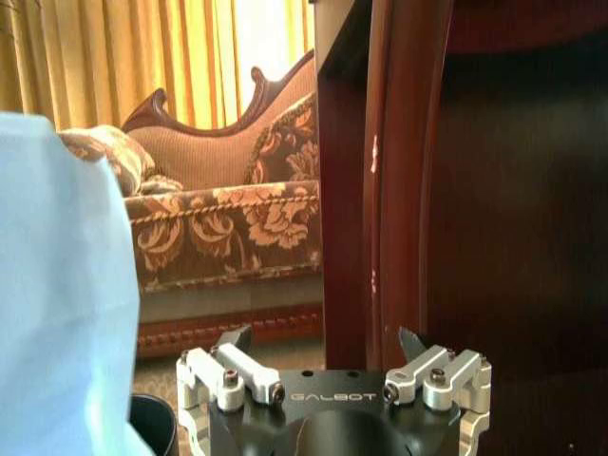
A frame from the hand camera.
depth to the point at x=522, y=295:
77.0 cm
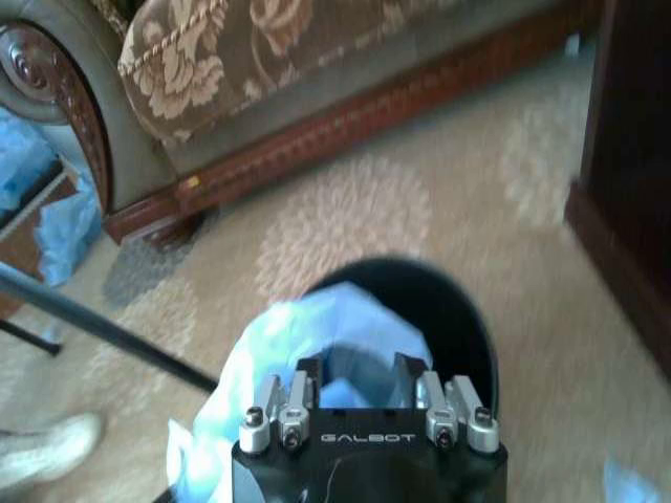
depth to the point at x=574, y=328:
52.5 cm
